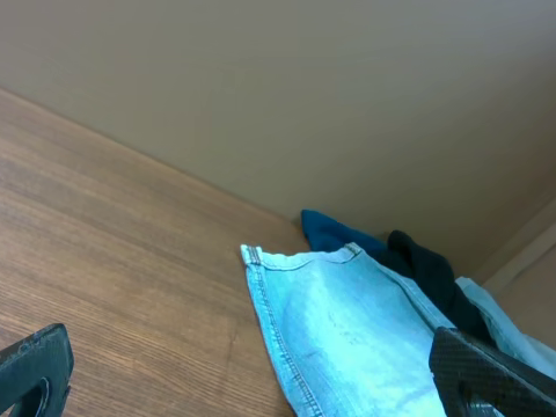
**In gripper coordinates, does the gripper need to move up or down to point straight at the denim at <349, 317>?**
It's down in the gripper's frame.

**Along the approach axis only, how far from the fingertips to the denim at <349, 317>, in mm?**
Estimated 267 mm.

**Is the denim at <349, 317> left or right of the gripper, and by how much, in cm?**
That's 10.1 cm to the right.

